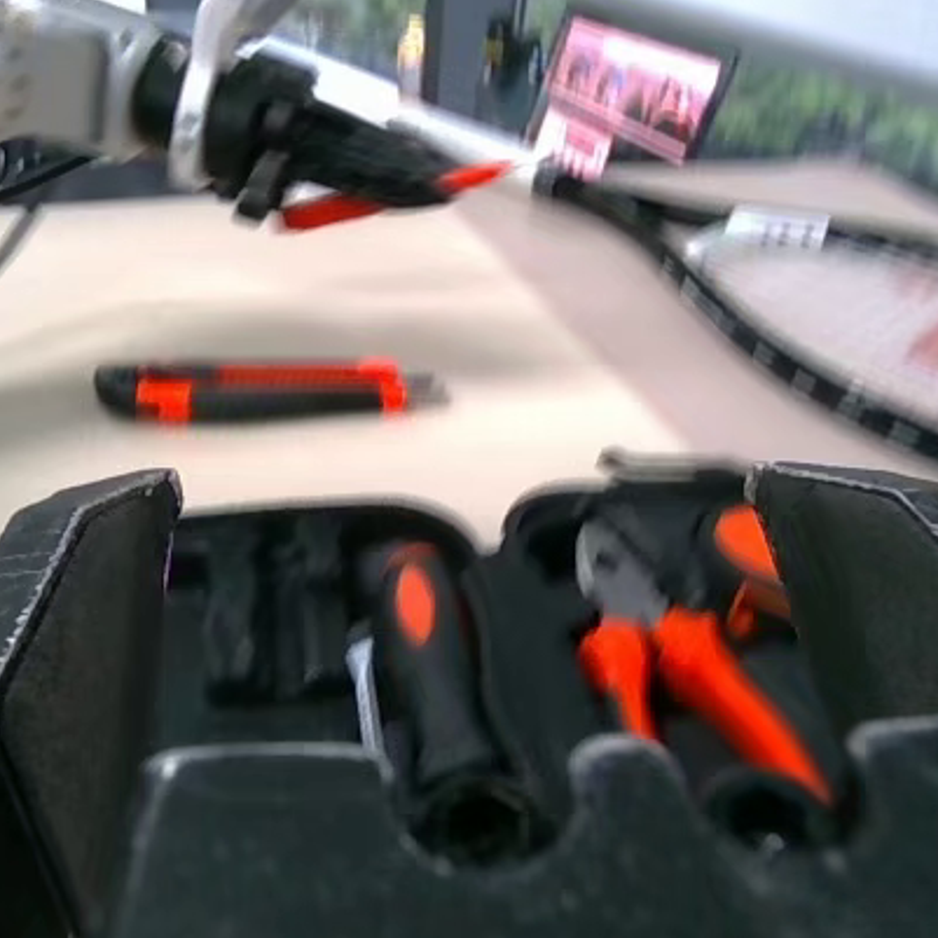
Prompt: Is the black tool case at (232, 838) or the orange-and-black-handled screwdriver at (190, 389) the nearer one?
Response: The black tool case is in front.

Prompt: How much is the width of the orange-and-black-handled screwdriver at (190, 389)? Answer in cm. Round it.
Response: Approximately 3 centimeters.

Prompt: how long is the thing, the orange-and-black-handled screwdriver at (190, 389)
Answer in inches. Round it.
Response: It measures roughly 6 inches.

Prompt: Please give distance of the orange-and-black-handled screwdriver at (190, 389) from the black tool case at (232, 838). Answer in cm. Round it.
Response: Just about 37 centimeters.

